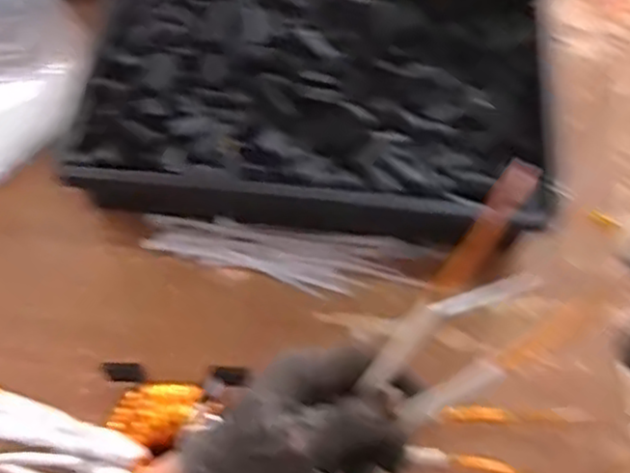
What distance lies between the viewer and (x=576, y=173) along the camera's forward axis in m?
0.619

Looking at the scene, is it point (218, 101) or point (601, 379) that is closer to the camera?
point (601, 379)

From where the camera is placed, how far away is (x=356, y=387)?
0.372 m

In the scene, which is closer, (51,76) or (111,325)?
(111,325)

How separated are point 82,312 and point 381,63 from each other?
31.5 cm

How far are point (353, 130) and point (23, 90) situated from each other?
269mm

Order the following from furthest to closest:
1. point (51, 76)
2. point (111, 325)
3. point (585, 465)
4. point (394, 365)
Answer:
point (51, 76) → point (111, 325) → point (585, 465) → point (394, 365)

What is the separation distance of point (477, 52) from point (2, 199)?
40.8 centimetres

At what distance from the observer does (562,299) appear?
1.832 ft

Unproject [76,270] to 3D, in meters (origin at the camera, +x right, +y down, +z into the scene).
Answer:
(-0.185, 0.027, 0.557)

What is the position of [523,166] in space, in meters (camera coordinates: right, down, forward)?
(0.157, -0.052, 0.566)

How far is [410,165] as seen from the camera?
57.2cm

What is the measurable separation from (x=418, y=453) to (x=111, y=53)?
15.03 inches

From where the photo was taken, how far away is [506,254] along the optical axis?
57.3 cm

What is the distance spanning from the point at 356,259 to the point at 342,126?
0.349 ft

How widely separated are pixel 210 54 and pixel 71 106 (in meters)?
0.121

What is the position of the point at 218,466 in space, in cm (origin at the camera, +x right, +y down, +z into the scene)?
(-4.9, 11.6, 36.0)

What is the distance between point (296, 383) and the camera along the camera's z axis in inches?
14.68

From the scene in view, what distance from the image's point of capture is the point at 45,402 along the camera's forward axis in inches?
20.00

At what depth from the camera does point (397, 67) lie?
620mm

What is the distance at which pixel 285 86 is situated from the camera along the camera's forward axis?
600mm

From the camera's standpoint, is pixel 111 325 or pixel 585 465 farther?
pixel 111 325

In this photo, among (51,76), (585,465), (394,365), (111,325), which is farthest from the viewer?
(51,76)
